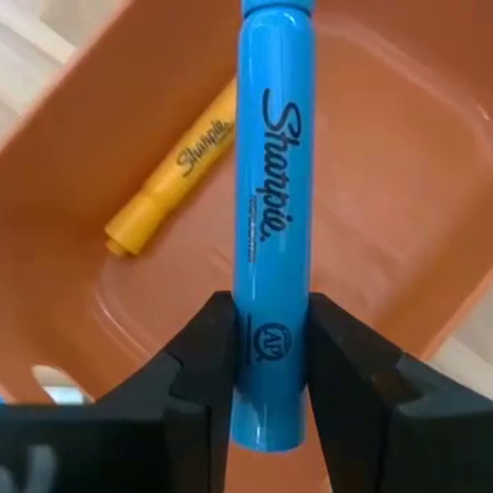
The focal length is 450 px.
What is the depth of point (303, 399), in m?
0.100
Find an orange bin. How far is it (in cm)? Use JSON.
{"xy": [451, 178], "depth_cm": 19.2}
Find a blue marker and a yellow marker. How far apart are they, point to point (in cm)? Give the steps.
Blue marker: pixel (270, 204), depth ≈ 9.5 cm
Yellow marker: pixel (170, 171), depth ≈ 19.5 cm
Offset in the image plane ≈ 4.2 cm
Depth offset = 19.5 - 9.5 = 10.0 cm
Straight-line distance = √(offset in the image plane² + depth offset²) = √(4.2² + 10.0²) = 10.8 cm
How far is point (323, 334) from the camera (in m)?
0.086
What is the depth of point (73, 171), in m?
0.165
